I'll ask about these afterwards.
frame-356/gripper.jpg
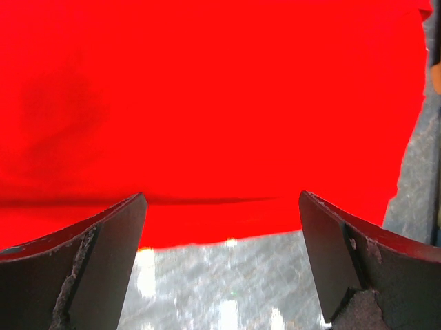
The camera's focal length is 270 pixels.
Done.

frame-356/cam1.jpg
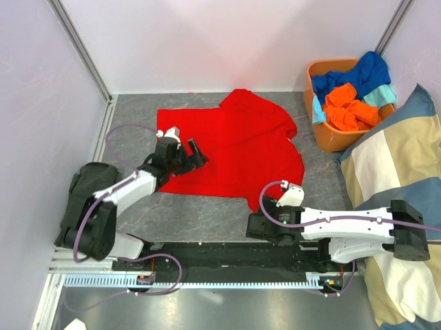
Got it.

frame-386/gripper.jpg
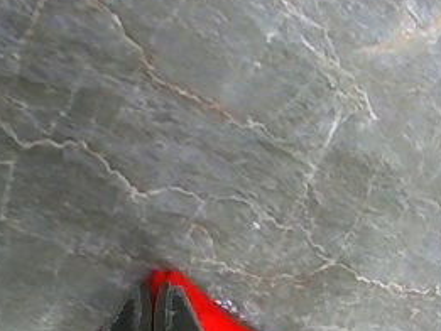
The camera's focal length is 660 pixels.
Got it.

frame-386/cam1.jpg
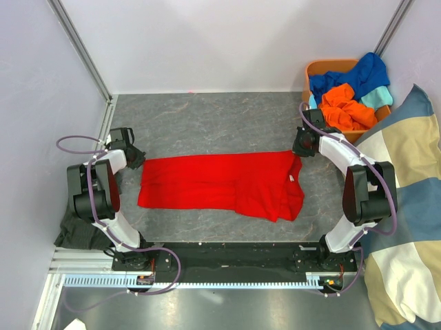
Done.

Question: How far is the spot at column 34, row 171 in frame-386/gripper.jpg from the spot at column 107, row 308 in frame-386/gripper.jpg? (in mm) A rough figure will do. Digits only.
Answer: 37

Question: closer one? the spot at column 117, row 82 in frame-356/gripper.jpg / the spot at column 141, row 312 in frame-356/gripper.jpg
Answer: spot at column 117, row 82 in frame-356/gripper.jpg

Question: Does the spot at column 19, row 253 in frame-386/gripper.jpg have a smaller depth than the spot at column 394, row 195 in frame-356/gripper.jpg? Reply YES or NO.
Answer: YES.

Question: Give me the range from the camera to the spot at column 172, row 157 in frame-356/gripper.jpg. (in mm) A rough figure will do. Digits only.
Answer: 220

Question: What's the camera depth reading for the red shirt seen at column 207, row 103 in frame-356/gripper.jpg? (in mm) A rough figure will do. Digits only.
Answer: 232

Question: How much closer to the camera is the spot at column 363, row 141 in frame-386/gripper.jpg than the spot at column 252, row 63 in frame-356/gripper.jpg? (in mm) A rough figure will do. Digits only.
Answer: 86

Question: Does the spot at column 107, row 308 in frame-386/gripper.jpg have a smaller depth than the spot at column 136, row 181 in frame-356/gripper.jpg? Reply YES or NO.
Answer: YES.

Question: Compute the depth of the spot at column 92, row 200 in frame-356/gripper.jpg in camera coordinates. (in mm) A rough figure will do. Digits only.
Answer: 190

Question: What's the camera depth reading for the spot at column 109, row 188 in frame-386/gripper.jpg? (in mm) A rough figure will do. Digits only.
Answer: 140

